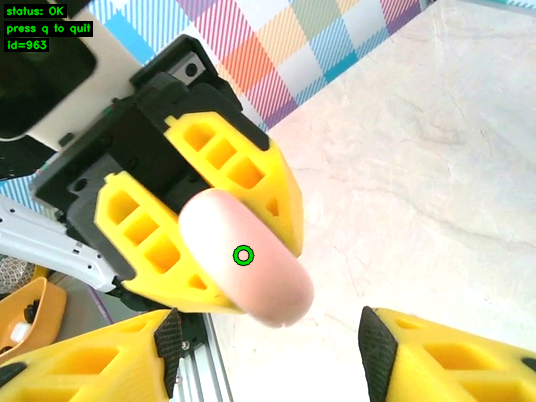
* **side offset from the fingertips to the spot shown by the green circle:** 7 mm to the left.
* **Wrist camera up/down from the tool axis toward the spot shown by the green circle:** Up.
